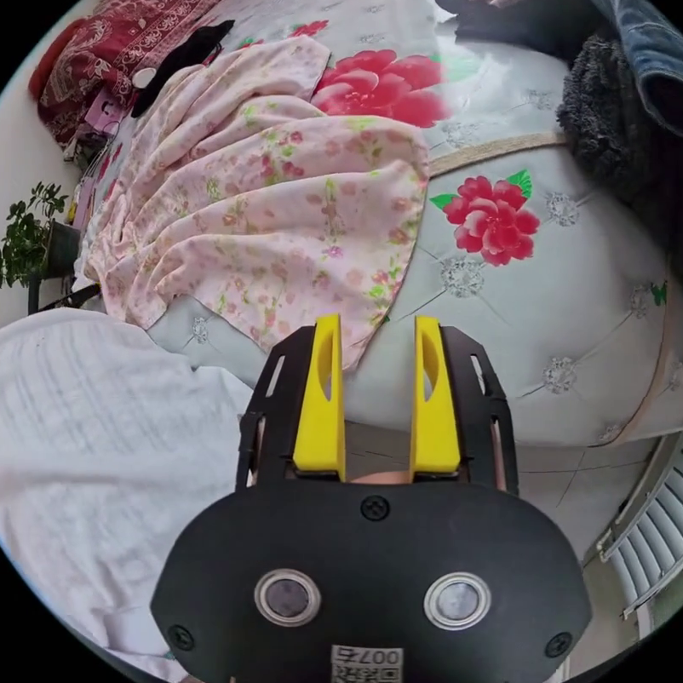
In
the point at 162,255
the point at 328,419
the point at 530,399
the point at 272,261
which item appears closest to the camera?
the point at 328,419

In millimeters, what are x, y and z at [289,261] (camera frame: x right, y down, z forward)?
(-48, -71, 208)

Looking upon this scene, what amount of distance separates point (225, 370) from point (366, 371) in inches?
6.50

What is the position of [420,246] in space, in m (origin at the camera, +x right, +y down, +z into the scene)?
(0.062, -0.075, 0.174)

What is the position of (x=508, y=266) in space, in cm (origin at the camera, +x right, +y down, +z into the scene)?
(13.0, -5.7, 15.3)

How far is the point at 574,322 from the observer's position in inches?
5.34

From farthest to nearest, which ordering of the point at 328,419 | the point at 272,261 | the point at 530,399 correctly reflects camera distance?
the point at 272,261 → the point at 530,399 → the point at 328,419

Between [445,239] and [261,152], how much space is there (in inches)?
8.16

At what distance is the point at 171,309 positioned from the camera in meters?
0.30

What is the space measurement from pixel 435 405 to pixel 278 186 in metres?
0.22

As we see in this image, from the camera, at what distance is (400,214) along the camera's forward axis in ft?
0.56

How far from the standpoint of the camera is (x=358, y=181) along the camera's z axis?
0.17m

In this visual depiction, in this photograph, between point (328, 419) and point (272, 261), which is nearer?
point (328, 419)

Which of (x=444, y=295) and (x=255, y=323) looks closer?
(x=444, y=295)

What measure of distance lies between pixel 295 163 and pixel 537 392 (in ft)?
0.98

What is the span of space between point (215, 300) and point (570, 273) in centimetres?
35.8

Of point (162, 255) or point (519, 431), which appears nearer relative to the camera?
point (519, 431)

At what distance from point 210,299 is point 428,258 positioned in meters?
0.24

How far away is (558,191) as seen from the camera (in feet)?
0.41

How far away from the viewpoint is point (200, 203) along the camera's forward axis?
0.25 m

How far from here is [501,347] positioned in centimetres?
16.2

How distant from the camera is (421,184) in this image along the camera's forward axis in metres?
0.17

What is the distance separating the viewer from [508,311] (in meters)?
0.16
